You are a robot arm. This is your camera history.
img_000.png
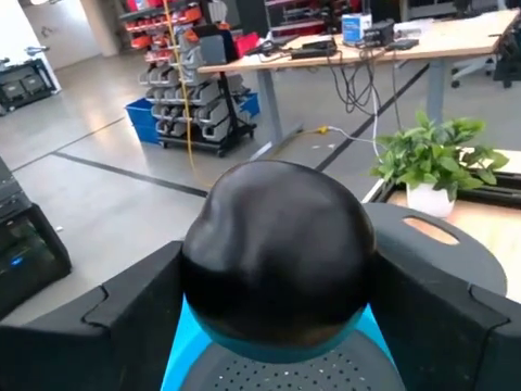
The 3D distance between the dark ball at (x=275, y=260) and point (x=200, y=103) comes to 2.86 meters.
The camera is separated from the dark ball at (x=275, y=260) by 0.09 meters.
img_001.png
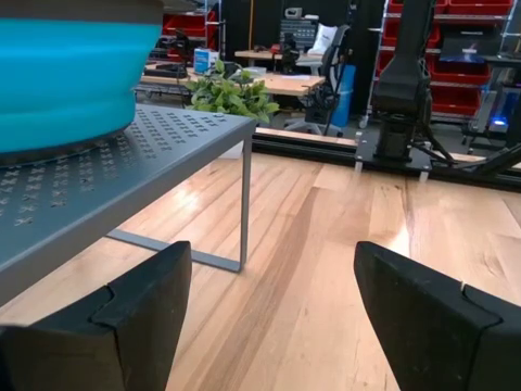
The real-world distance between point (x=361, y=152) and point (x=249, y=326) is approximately 0.45 meters.
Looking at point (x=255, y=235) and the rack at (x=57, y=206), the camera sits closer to the rack at (x=57, y=206).
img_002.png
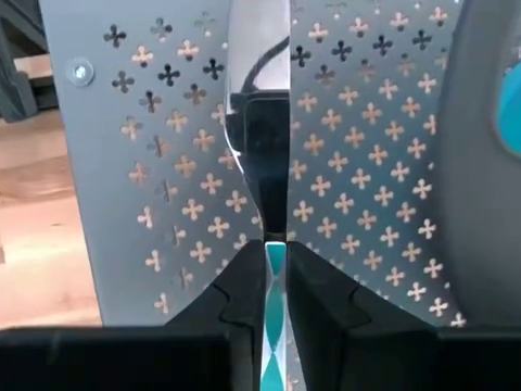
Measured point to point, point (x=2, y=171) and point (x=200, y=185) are 0.21 meters apart.
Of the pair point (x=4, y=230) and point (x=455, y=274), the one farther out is point (x=4, y=230).
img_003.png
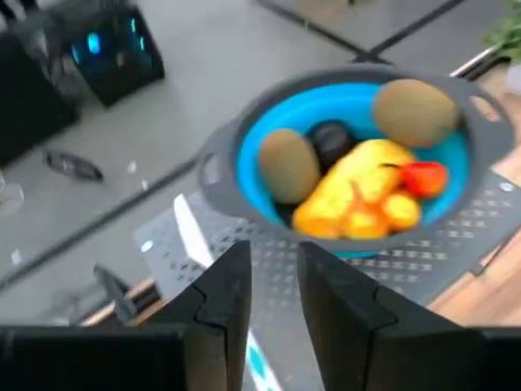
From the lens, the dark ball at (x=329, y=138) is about 0.31 meters away.
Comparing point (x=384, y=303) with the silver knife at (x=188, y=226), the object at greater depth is the silver knife at (x=188, y=226).
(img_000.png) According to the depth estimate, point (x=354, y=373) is 0.22 meters from the camera.
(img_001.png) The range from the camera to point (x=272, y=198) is 0.51 meters.
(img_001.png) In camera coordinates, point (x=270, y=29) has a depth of 4.06 meters.
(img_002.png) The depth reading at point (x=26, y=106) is 0.23 meters.
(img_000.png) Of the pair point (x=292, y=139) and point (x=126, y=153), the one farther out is point (x=126, y=153).
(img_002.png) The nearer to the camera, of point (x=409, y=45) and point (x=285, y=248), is point (x=285, y=248).
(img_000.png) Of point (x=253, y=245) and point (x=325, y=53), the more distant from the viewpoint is point (x=325, y=53).
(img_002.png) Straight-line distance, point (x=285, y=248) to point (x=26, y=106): 0.22 meters.
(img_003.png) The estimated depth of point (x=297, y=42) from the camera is 2.18 meters.
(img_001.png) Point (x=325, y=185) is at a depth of 0.56 meters.
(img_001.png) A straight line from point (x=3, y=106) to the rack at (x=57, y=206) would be 0.05 meters long.
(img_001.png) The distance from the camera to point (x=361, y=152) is 0.65 meters.
